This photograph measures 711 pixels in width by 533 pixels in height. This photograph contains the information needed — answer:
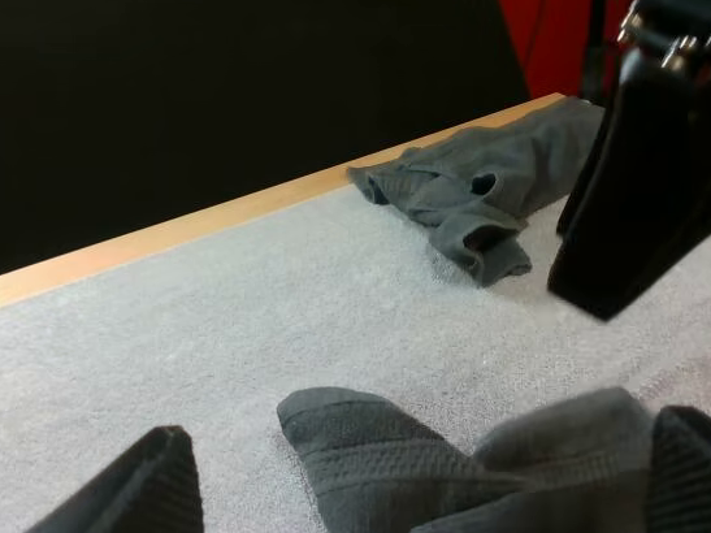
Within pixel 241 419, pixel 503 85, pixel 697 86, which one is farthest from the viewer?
pixel 503 85

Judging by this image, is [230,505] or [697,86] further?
[230,505]

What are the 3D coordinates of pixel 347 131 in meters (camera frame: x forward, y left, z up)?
(1.324, 0.013, 0.224)

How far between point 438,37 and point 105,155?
60.5 centimetres

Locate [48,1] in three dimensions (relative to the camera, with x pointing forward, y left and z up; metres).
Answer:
(1.003, 0.377, 0.326)

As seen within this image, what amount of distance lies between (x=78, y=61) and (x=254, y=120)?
0.268 metres

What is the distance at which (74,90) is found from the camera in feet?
3.468

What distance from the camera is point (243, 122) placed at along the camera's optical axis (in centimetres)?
120.9

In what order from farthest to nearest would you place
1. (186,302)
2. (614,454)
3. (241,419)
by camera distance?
1. (186,302)
2. (241,419)
3. (614,454)

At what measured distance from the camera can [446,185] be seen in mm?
739

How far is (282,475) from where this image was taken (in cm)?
51.4

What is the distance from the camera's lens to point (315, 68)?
4.101 feet

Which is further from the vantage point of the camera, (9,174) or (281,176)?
(281,176)

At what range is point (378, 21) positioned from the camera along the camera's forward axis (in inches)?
50.87

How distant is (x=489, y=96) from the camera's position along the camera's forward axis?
1492 millimetres

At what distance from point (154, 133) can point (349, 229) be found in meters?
0.490

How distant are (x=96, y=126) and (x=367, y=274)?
0.566m

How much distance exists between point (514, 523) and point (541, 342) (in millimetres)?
184

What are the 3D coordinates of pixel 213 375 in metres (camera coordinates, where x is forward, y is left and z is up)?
(0.602, 0.107, -0.082)

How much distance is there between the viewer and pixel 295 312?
658mm

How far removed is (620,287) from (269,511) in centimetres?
33.6

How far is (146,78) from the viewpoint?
1.104 m

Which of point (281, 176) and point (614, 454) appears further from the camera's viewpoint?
point (281, 176)
